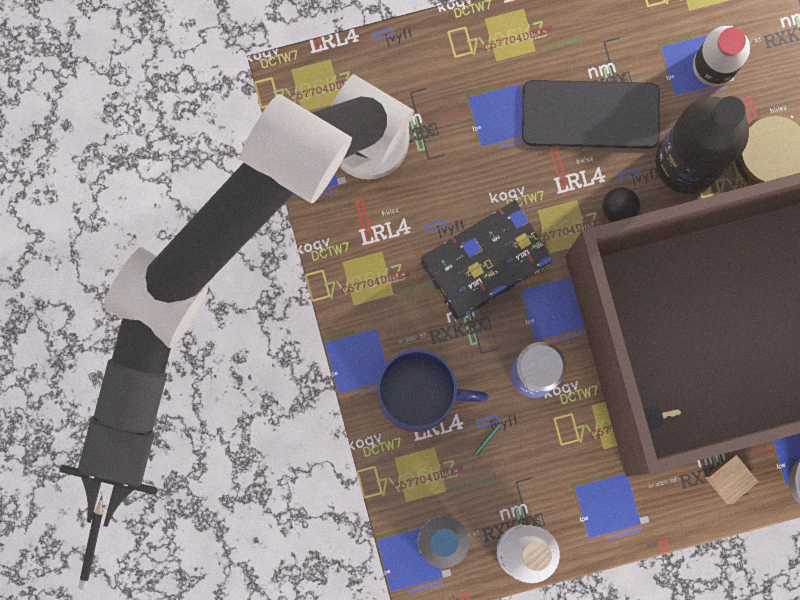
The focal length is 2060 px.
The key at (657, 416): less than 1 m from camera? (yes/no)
No

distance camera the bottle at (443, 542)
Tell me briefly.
Close to 2.21 m.

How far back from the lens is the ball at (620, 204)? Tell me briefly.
About 2.32 m from the camera.

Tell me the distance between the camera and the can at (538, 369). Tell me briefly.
Approximately 2.21 m.

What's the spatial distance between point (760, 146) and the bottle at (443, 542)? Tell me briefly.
Close to 0.58 m.

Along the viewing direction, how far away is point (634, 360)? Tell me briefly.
Depth: 2.34 m.

